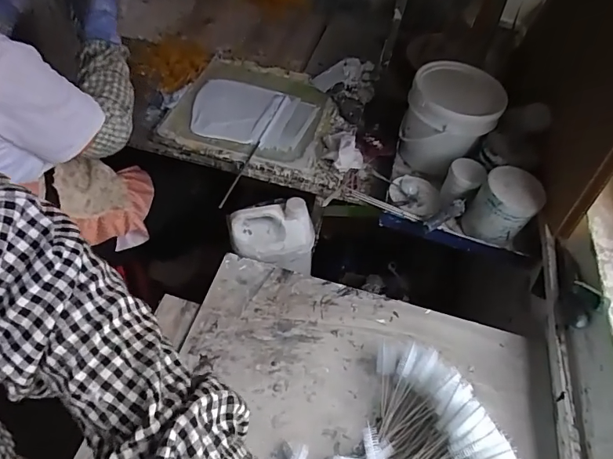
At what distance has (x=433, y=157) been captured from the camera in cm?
93.3

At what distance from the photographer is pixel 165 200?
3.695ft

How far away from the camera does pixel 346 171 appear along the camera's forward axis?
3.145 ft

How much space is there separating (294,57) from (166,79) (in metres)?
0.606

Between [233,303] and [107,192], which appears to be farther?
[107,192]

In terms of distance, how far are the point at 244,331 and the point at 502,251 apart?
1.652 ft

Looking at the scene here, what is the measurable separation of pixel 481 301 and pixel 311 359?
64.8 centimetres

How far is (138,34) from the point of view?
1191mm

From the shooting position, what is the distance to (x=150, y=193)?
0.993 meters

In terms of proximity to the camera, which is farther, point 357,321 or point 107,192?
point 107,192

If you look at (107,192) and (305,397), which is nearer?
(305,397)

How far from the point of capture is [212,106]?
1.045 metres

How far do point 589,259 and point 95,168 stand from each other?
3.093ft

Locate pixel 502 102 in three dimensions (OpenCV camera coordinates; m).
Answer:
(0.375, -0.244, 0.843)

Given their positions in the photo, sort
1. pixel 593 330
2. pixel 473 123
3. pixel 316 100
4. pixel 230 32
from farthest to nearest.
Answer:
pixel 230 32 > pixel 316 100 > pixel 473 123 > pixel 593 330

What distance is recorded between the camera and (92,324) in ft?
0.945

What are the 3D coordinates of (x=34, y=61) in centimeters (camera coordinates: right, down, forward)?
(-38.1, -23.6, 61.7)

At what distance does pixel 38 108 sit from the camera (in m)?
0.621

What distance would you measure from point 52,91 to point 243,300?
43.0 cm

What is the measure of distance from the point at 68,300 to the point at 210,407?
0.117m

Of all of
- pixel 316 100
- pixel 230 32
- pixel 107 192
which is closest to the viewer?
pixel 107 192

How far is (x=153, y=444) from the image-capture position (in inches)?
10.53

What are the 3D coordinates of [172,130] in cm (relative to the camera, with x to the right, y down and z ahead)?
(-29.1, -21.5, 95.3)
